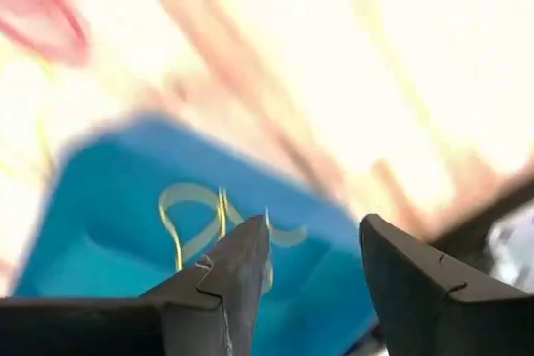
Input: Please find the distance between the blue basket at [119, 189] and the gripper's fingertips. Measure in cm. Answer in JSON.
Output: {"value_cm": 15}
